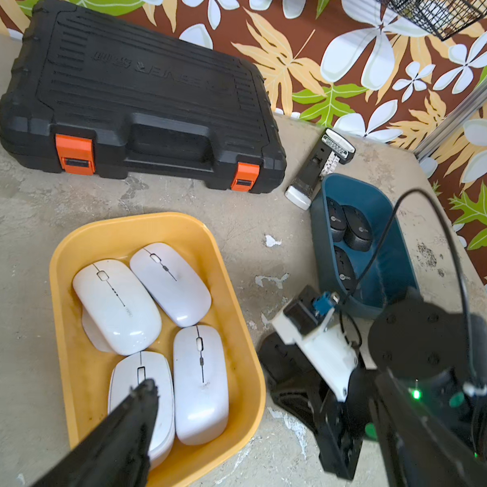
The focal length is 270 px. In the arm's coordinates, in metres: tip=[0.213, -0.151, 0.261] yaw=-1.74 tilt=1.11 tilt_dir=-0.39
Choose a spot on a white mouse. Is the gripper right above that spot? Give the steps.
White mouse: at (198, 349)
Going straight down, the gripper lands at: (178, 421)
Offset right in the image ~ 0.009 m
Offset up in the image ~ 0.065 m
Image right, in the arm's axes = (cos(yaw), sin(yaw)) = (cos(-1.74), sin(-1.74)) = (-0.168, -0.986)
Image up, in the arm's axes = (-sin(yaw), cos(yaw)) = (0.986, -0.168)
Move = offset right * image right + offset up * image up = 0.009 * (-0.168, -0.986) + 0.065 * (0.986, -0.168) = (0.063, -0.020) m
Goal = tip + move = (0.213, -0.151) + (0.063, -0.020) = (0.276, -0.171) m
Distance to move = sqrt(0.063**2 + (-0.020)**2) = 0.066 m
Lined up (within 0.02 m)? 0.066 >= 0.02, so no
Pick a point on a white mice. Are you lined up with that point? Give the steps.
White mice: at (162, 271)
Going straight down, the gripper lands at: (178, 421)
Offset right in the image ~ -0.046 m
Offset up in the image ~ 0.144 m
Image right, in the arm's axes = (cos(yaw), sin(yaw)) = (cos(-1.74), sin(-1.74)) = (-0.168, -0.986)
Image up, in the arm's axes = (-sin(yaw), cos(yaw)) = (0.986, -0.168)
Move = offset right * image right + offset up * image up = -0.046 * (-0.168, -0.986) + 0.144 * (0.986, -0.168) = (0.150, 0.021) m
Goal = tip + move = (0.213, -0.151) + (0.150, 0.021) = (0.363, -0.130) m
Distance to move = sqrt(0.150**2 + 0.021**2) = 0.151 m
Lined up (within 0.02 m)? 0.151 >= 0.02, so no
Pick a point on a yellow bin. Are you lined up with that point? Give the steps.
Yellow bin: at (108, 239)
Going straight down, the gripper lands at: (178, 421)
Offset right in the image ~ -0.110 m
Offset up in the image ~ 0.163 m
Image right, in the arm's axes = (cos(yaw), sin(yaw)) = (cos(-1.74), sin(-1.74)) = (-0.168, -0.986)
Image up, in the arm's axes = (-sin(yaw), cos(yaw)) = (0.986, -0.168)
Move = offset right * image right + offset up * image up = -0.110 * (-0.168, -0.986) + 0.163 * (0.986, -0.168) = (0.179, 0.081) m
Goal = tip + move = (0.213, -0.151) + (0.179, 0.081) = (0.392, -0.070) m
Distance to move = sqrt(0.179**2 + 0.081**2) = 0.196 m
Lined up (within 0.02 m)? 0.196 >= 0.02, so no
